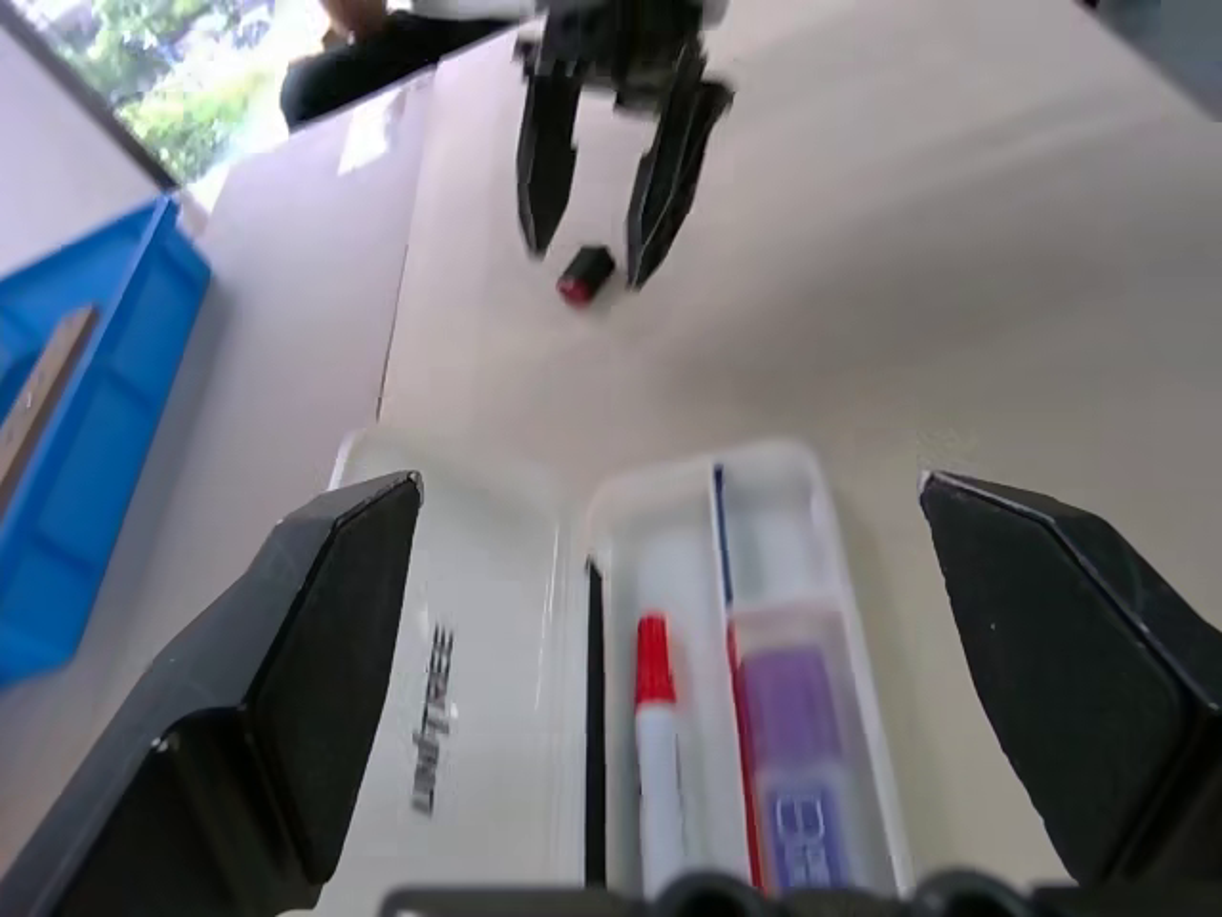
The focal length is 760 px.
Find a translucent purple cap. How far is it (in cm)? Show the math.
Position in the image: (787, 686)
Opposite edges: (779, 651), (798, 764)
Size in the image = sqrt((798 - 779)**2 + (764 - 651)**2) = 115 px
True size ~ 3.2 cm
Distance from the camera = focal length * true size / size in the image = 760 * 3.2 / 115 = 21.1 cm
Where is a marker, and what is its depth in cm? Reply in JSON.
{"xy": [663, 854], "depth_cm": 20.9}
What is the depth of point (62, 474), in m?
0.394
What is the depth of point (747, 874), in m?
0.198
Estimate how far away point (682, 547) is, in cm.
26.3
